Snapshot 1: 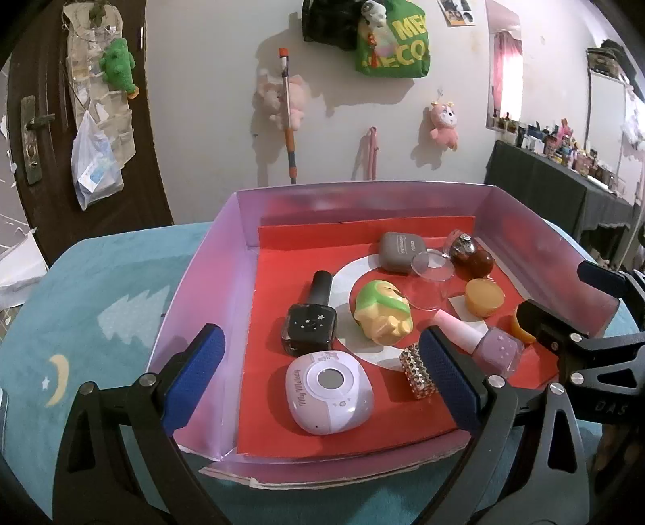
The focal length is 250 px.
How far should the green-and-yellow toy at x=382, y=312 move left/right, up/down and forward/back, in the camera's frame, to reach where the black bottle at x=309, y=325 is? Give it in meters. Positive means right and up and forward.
(-0.045, -0.010, 0.009)
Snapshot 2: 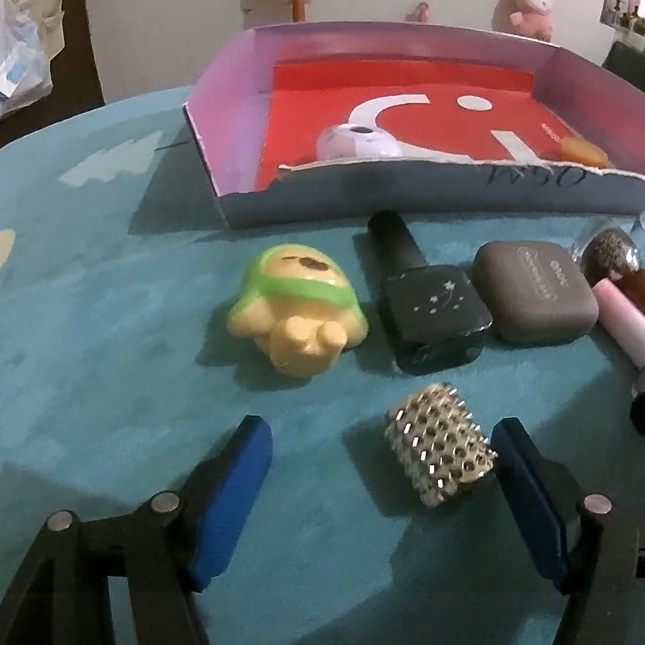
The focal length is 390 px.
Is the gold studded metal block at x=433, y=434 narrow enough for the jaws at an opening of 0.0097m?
No.
